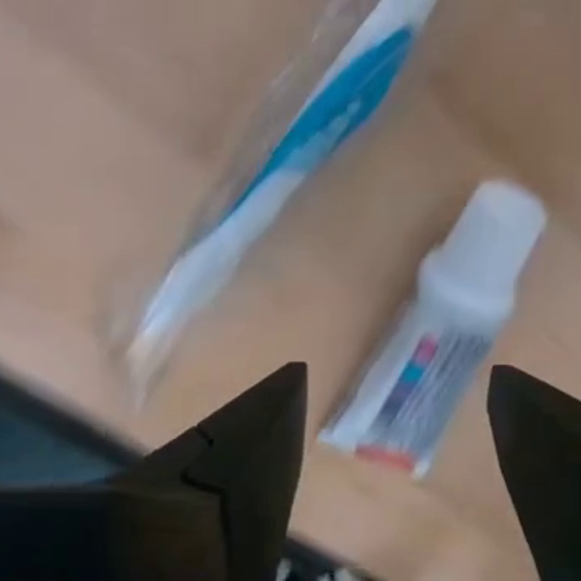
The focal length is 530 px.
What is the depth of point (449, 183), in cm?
11.5
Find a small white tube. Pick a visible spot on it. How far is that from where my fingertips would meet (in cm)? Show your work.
Where the fingertips would meet: pixel (409, 383), depth ≈ 10.9 cm
Small white tube: pixel (389, 425), depth ≈ 15.3 cm
Ahead = object depth - fingertip depth = 15.3 - 10.9 = 4.4 cm
Right of the fingertips ≈ -0.1 cm
Down from the fingertips ≈ 2.0 cm
Total distance = √(ahead² + right² + down²) = √(4.4² + (-0.1)² + 2.0²) = 4.8 cm
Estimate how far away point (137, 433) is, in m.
0.176
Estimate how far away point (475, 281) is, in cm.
12.0
